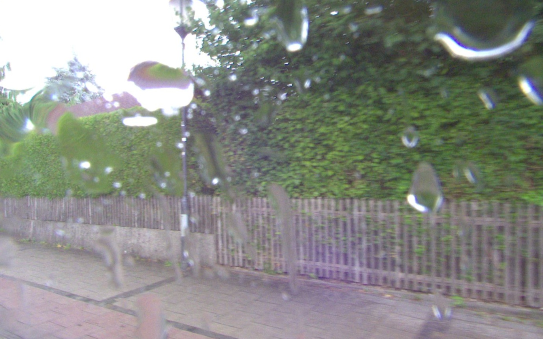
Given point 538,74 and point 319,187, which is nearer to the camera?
point 538,74

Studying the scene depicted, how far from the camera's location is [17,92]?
58.6 ft

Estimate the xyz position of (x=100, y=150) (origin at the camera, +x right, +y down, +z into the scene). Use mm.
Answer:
(-3324, -352, 7504)

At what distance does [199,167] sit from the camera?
6.39 metres

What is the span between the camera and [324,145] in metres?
5.06

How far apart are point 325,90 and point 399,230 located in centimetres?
185

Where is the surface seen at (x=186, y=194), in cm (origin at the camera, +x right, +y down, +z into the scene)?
(-133, 38, 604)

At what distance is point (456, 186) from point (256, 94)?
9.42 ft

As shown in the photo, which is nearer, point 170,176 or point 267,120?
point 267,120

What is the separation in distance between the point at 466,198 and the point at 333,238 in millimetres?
1553

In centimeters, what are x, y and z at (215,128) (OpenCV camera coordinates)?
(-101, -70, 703)

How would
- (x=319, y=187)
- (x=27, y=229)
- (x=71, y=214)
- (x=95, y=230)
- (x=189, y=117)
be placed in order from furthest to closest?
(x=27, y=229) > (x=71, y=214) > (x=95, y=230) > (x=189, y=117) > (x=319, y=187)

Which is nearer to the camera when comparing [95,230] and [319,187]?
[319,187]

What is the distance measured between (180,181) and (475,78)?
437 cm

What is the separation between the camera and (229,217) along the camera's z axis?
19.5 ft

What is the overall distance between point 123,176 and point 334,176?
404cm

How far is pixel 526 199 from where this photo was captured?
3764 millimetres

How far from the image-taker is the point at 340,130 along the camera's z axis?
4868 mm

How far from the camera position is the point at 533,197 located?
148 inches

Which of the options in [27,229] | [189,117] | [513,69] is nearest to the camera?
[513,69]

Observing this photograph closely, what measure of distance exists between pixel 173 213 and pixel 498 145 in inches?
188

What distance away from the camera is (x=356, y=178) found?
15.8 feet

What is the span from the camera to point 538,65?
4014 millimetres
